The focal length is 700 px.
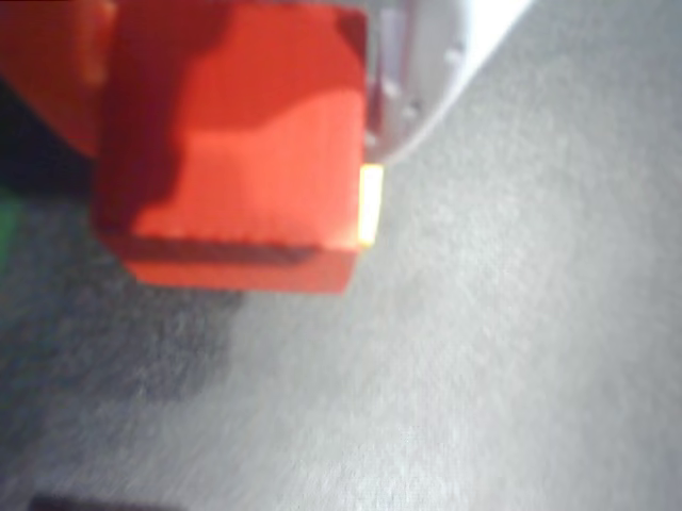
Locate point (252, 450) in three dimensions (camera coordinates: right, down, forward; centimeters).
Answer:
(-2.5, 4.5, 15.6)

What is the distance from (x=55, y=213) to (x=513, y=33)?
0.123 metres

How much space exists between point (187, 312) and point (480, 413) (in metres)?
0.072

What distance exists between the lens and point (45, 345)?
15.5 centimetres

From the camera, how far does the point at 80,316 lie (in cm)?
15.7

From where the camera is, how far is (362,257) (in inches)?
6.56

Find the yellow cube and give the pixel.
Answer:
(370,205)

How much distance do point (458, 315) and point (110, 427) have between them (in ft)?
0.276

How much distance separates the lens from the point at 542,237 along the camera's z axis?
0.172 m

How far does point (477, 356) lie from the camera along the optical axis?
6.52 inches

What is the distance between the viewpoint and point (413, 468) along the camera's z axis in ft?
0.522

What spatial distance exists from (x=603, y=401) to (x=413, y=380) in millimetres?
48

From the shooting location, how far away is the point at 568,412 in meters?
0.166

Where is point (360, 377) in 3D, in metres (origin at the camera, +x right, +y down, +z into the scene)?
(-0.001, 0.029, 0.162)

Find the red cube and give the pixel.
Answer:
(240, 149)

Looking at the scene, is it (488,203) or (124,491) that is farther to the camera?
(488,203)

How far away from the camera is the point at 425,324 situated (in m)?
0.166

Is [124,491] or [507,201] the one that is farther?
[507,201]
